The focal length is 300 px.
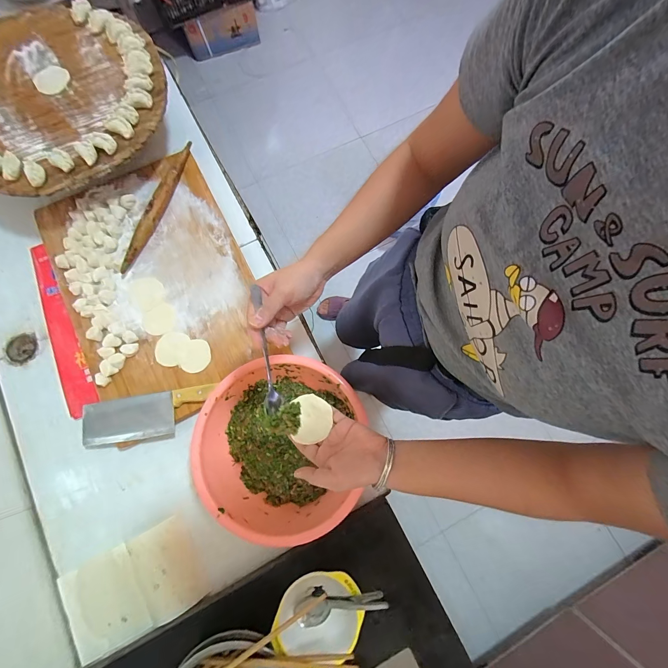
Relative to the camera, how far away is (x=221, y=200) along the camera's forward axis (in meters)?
0.722

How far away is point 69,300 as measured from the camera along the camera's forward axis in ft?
2.036

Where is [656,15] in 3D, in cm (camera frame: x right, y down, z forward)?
(15.1, -14.9, 14.0)

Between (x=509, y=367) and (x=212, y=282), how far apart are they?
1.883ft

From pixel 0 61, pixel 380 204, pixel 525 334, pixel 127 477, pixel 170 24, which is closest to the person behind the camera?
pixel 525 334

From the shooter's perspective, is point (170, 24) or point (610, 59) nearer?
point (610, 59)

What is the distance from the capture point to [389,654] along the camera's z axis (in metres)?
0.472

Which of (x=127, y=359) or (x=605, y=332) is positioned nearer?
(x=605, y=332)

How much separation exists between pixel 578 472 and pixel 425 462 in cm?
14.3

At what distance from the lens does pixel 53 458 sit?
0.584 metres

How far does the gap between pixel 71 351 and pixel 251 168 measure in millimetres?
1250

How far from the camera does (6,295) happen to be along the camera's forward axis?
66.6 centimetres

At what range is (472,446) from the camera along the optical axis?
35.6 centimetres

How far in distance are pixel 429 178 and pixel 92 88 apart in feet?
2.486

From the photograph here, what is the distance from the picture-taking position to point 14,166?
0.570 meters

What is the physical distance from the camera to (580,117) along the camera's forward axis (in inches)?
6.71

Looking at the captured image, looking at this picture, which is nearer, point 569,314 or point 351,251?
point 569,314

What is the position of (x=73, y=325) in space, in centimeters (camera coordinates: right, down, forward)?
(-53.5, -1.7, 61.3)

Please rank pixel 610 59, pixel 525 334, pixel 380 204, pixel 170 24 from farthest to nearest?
pixel 170 24 → pixel 380 204 → pixel 525 334 → pixel 610 59

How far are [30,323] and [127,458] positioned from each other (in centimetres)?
37.4

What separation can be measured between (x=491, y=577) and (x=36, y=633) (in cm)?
141.9

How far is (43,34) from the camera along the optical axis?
0.675 metres

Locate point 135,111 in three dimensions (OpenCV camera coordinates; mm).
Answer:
(-395, -443, 594)
